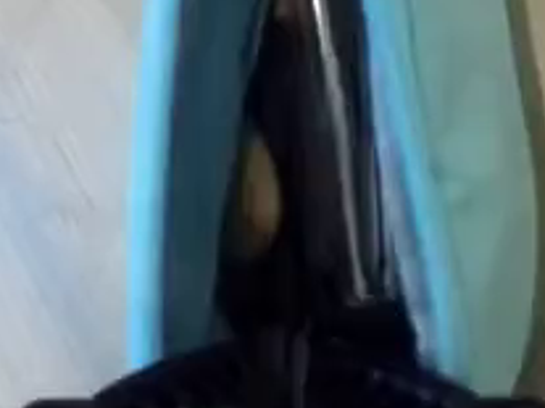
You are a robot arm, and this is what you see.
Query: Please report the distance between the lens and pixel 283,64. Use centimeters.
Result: Roughly 25.1 centimeters from the viewpoint.
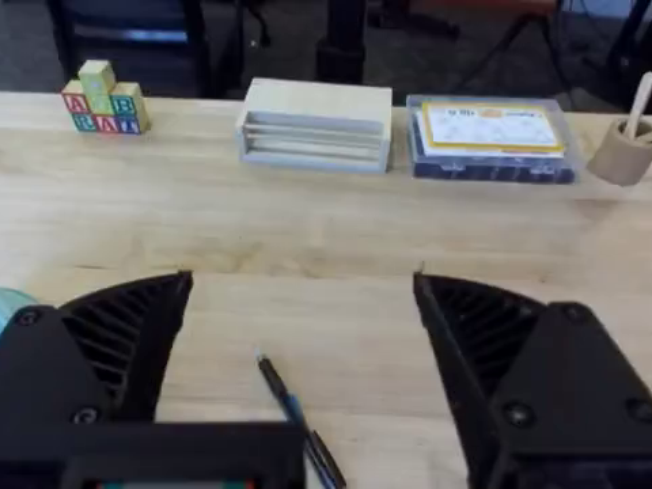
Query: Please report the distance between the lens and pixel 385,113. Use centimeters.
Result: Roughly 61.1 centimeters from the viewpoint.
